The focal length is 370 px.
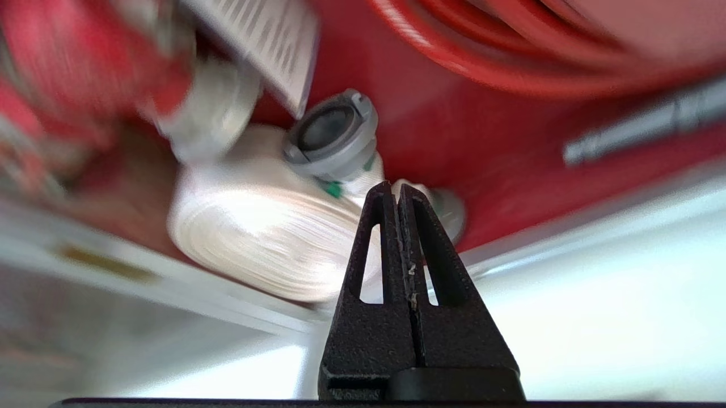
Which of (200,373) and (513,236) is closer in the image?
(513,236)

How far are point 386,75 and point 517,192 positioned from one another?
24.7 centimetres

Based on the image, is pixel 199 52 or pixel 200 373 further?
pixel 200 373

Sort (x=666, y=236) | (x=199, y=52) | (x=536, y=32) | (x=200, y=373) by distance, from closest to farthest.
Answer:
(x=536, y=32)
(x=199, y=52)
(x=666, y=236)
(x=200, y=373)

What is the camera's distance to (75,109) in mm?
269

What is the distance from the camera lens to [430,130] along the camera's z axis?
1.586 ft

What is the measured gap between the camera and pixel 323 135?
0.388m

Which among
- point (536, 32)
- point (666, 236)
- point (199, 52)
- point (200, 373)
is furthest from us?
point (200, 373)

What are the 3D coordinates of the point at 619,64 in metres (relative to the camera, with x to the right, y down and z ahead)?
(0.176, -0.099, 0.259)

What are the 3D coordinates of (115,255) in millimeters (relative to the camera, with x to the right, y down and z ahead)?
(-251, 50, 367)

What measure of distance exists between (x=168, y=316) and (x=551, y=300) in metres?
0.481

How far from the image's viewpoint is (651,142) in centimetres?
41.4

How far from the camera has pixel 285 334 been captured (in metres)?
0.584

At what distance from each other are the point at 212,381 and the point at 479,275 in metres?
0.595

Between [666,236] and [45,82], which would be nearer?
[45,82]

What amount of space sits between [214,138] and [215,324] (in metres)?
0.338

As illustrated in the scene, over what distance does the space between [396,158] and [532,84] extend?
0.254m

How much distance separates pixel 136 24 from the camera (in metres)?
0.244

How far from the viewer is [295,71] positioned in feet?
0.852

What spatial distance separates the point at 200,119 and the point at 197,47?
59 millimetres

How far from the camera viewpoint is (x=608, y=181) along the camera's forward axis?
43.3 cm

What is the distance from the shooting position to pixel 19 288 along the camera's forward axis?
0.378 metres

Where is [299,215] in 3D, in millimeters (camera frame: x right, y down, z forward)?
(-74, 11, 405)
